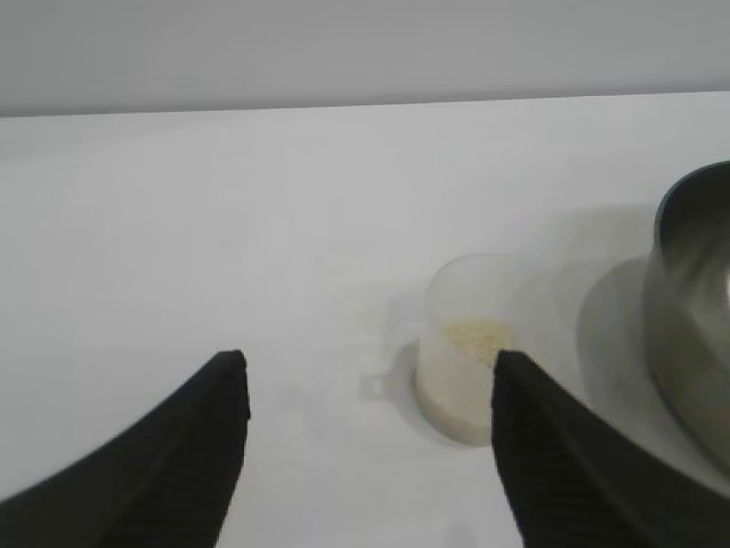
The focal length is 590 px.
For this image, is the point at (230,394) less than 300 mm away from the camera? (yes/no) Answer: yes
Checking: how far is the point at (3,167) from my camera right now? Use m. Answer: 0.414 m
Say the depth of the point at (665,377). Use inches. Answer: 11.4 in
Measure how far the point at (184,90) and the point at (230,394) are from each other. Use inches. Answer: 16.3 in
